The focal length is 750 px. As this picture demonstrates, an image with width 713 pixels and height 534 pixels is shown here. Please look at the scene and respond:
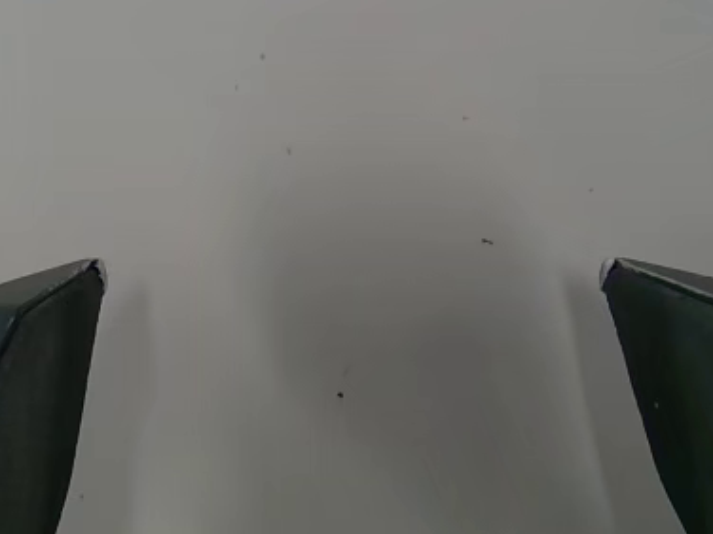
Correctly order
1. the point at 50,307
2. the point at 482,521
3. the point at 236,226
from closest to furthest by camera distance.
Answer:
the point at 50,307 → the point at 482,521 → the point at 236,226

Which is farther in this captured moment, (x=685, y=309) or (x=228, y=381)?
(x=228, y=381)

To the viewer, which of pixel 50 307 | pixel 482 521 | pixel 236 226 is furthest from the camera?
pixel 236 226

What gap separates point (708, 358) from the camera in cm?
8.1

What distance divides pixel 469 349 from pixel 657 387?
0.110 ft

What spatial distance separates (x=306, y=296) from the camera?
4.94 inches

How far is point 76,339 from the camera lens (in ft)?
0.298

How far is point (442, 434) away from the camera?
115 millimetres

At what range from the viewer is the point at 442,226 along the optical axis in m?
0.130

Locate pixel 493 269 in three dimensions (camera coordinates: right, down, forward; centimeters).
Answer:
(2.2, 0.0, 12.6)

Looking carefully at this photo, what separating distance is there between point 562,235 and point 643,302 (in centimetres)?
3.4

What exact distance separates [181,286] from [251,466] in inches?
1.31

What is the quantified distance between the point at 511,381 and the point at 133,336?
61 millimetres

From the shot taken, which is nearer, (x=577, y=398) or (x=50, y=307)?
(x=50, y=307)

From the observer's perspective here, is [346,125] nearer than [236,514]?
No

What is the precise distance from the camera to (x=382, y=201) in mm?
132

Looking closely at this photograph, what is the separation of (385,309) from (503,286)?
1.9 centimetres

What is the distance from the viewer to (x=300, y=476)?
0.113 m

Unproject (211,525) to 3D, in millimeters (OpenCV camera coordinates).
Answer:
(-21, 38, 110)

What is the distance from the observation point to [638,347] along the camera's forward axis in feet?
0.317

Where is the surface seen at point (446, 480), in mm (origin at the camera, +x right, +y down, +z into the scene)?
(13, 31, 112)

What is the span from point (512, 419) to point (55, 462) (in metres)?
0.066

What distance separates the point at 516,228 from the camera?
129mm
